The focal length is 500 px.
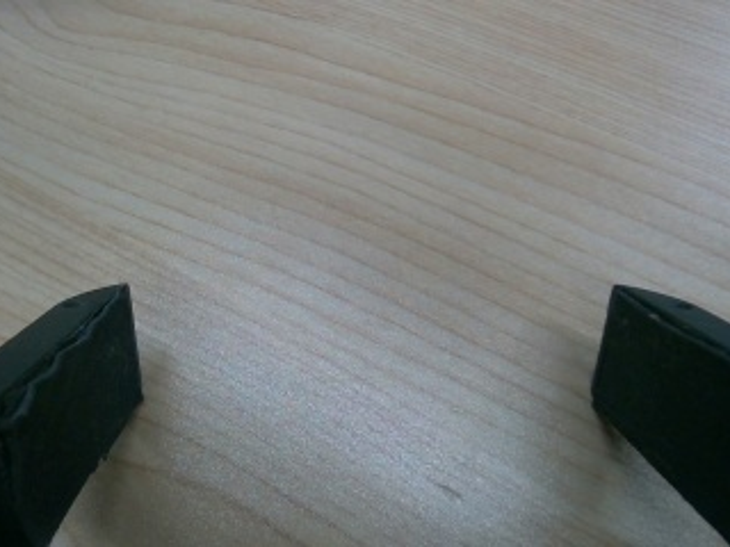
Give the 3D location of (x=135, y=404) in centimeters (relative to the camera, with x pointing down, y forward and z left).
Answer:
(2.4, 8.7, 4.2)

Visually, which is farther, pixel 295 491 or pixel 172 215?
pixel 172 215

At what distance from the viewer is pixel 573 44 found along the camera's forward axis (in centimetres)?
14.7

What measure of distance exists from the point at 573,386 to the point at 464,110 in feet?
0.242

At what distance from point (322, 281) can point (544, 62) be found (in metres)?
0.092

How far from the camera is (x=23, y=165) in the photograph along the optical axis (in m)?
0.115

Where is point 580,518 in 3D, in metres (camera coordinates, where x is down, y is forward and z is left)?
(0.042, 0.089, -0.037)

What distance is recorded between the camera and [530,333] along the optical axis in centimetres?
10.4

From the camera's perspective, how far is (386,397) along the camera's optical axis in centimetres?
9.6

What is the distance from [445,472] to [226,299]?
5.4cm

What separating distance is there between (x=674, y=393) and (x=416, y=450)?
0.042 meters

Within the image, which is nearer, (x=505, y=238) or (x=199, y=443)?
(x=199, y=443)

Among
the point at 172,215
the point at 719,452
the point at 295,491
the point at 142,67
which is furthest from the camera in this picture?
the point at 142,67

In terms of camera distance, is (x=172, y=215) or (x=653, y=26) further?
(x=653, y=26)

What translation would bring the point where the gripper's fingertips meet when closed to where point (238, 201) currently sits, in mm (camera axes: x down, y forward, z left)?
(-23, 1, 29)

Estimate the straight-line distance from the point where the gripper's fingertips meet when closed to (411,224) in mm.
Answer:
21

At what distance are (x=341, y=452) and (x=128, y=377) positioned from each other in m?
0.040

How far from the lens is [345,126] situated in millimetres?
127

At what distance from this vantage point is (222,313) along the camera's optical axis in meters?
0.101

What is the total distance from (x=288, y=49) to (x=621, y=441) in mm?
125

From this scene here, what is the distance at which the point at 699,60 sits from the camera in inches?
5.77

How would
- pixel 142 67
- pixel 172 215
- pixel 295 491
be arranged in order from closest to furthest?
pixel 295 491, pixel 172 215, pixel 142 67

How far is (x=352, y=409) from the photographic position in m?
0.094

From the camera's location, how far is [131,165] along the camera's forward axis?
4.60 inches

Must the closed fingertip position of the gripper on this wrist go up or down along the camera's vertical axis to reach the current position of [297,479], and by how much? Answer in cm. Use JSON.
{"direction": "down", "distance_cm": 3.0}

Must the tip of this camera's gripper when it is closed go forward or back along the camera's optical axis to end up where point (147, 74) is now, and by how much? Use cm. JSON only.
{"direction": "forward", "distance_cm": 1.9}

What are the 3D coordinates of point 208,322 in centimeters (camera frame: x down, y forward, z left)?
(1.0, 10.0, 3.2)
